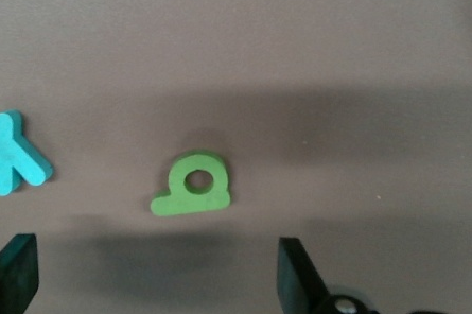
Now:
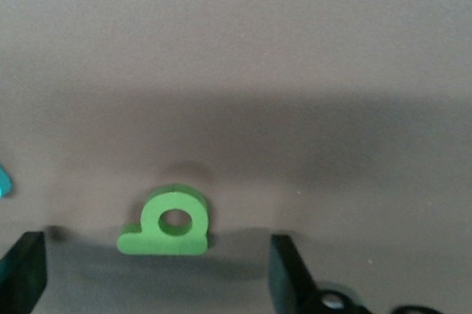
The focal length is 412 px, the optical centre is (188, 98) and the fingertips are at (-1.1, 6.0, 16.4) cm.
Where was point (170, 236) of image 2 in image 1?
[196, 195]
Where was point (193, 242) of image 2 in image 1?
[217, 197]
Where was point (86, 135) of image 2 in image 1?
[111, 117]
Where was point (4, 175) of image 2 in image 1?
[46, 161]
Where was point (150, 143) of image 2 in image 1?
[168, 116]
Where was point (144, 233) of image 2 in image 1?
[173, 195]
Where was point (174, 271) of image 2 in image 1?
[203, 231]
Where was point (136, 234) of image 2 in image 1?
[166, 197]
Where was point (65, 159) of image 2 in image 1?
[96, 141]
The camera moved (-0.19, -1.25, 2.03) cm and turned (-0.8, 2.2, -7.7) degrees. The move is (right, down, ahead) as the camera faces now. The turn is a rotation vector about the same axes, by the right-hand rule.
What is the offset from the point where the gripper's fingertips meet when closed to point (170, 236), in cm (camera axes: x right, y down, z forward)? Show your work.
Match in image 1: (196, 195)
Lens distortion: small
Corrected for the turn = (196, 195) rotated by (0.8, -2.2, 7.7) degrees = (168, 188)
Parallax in y = 188 − 236 = -48 px
Pixels from centre = 188 − 98 = 90 px
Depth = (focal length × move down − pixels from centre × move ahead) ÷ parallax = (412 × (-1.25) − 90 × 2.03) ÷ (-48) = (-515 − 182.7) ÷ (-48) = -697.7 ÷ (-48) = 14.5 cm
Right of the camera = (x − centre x) × depth ÷ focal length = (170 − 188) × 14.5 ÷ 412 = -0.6 cm
Down from the camera = (y − centre y) × depth ÷ focal length = (236 − 98) × 14.5 ÷ 412 = 4.9 cm
Offset = (right, down, depth) − fingertips = (-0.6, 4.9, 14.5) − (-1.1, 6.0, 16.4) = (0.5, -1.1, -1.9) cm
Is that point where the fingertips would close? maybe
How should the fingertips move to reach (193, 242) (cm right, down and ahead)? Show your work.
Match in image 1: (217, 197)
Lens distortion: small
Corrected for the turn = (217, 197) rotated by (0.8, -2.2, 7.7) degrees = (188, 193)
Parallax in y = 193 − 242 = -49 px
Pixels from centre = 193 − 98 = 95 px
Depth = (focal length × move down − pixels from centre × move ahead) ÷ parallax = (412 × (-1.25) − 95 × 2.03) ÷ (-49) = (-515 − 192.85) ÷ (-49) = -707.85 ÷ (-49) = 14.4 cm
Right of the camera = (x − centre x) × depth ÷ focal length = (193 − 188) × 14.4 ÷ 412 = 0.2 cm
Down from the camera = (y − centre y) × depth ÷ focal length = (242 − 98) × 14.4 ÷ 412 = 5.0 cm
Offset = (right, down, depth) − fingertips = (0.2, 5.0, 14.4) − (-1.1, 6.0, 16.4) = (1.3, -1.0, -2.0) cm
Is that point where the fingertips would close? maybe
